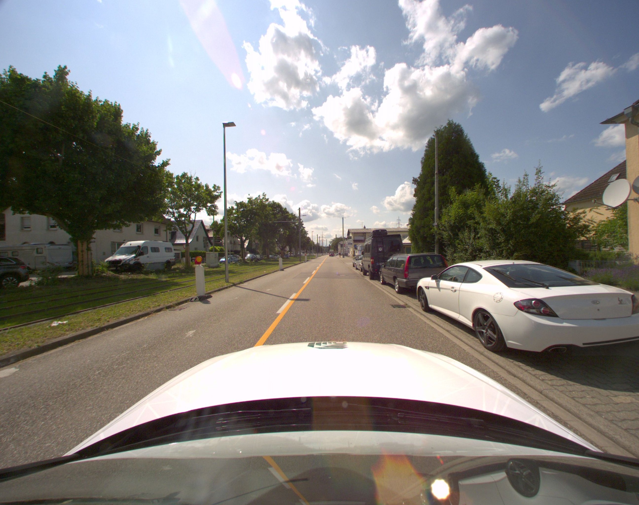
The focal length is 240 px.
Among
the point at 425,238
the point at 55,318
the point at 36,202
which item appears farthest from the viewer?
the point at 425,238

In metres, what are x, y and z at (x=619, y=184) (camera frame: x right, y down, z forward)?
(11.00, -2.45, 8.91)

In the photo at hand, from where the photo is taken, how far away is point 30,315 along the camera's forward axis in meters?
6.18

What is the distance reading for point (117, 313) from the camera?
597 centimetres

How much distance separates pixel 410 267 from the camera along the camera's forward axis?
8.09m

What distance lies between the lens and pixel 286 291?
9.30 meters

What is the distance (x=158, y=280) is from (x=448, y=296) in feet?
50.9

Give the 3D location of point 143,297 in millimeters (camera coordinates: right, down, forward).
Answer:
(-6472, 1637, 8587)

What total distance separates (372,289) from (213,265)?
2330 cm

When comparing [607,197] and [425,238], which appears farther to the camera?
[425,238]

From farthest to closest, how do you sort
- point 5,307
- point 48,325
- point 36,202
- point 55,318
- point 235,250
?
1. point 235,250
2. point 36,202
3. point 5,307
4. point 55,318
5. point 48,325

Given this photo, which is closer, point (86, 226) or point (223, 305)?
point (223, 305)

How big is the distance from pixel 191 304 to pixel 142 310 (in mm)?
1236

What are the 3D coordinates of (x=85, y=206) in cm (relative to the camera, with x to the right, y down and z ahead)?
(-1371, -255, 1373)

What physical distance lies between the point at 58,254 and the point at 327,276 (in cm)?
2821

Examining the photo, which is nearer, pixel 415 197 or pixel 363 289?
pixel 363 289

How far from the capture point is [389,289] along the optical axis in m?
9.86

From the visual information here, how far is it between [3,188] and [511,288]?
20.5 metres

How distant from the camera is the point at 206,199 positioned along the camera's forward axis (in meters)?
24.1

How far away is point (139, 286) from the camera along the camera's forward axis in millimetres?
11759

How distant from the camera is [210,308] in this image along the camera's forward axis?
6692 millimetres

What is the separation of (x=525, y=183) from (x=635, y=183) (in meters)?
4.16

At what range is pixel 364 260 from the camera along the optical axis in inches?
624
